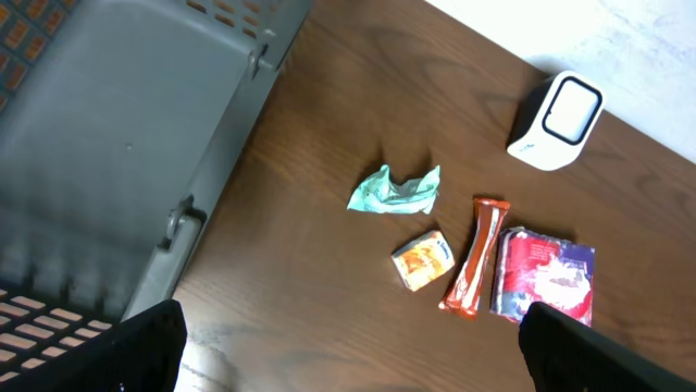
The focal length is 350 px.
Can you see whether the point at [654, 290] or the point at [97, 352] is farther from the camera?
point at [654, 290]
Length of the straight line joining the point at [84, 143] and the point at [600, 350] (centimeters)? Digits only.
48
I want to know how far the point at [675, 170] is from the camera. Use centimeters. Digits only.
63
In this picture, how far from the camera is the point at [600, 350] (centimeters)? Digits only.
7
